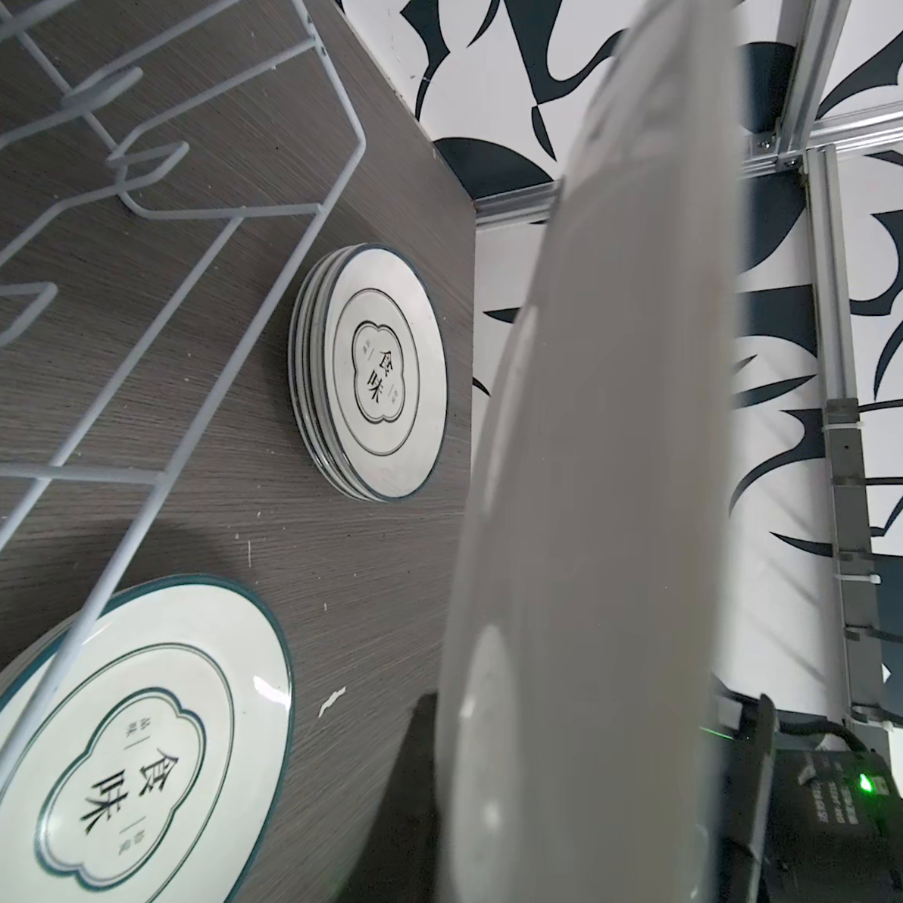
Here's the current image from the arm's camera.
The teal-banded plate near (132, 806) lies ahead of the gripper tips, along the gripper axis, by 7.6 cm.
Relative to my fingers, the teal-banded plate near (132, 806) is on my left.
